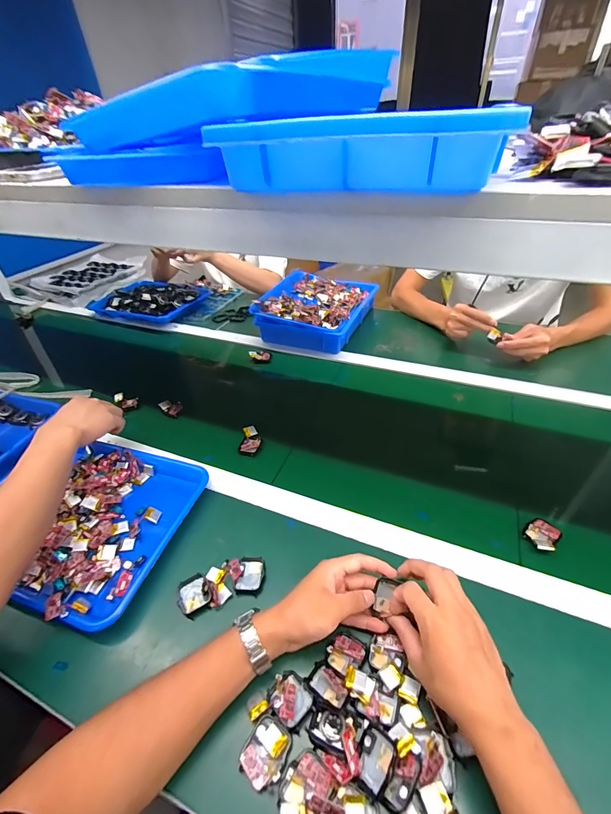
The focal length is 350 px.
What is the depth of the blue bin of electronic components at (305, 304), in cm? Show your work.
Endpoints: (253, 303), (361, 322)
Actual span ≈ 31.5 cm
Span in pixels = √((361 - 253)² + (322 - 303)²) = 110 px
Distance from the camera = focal length · actual span / span in pixels = 350 · 31.5 / 110 = 100.2 cm
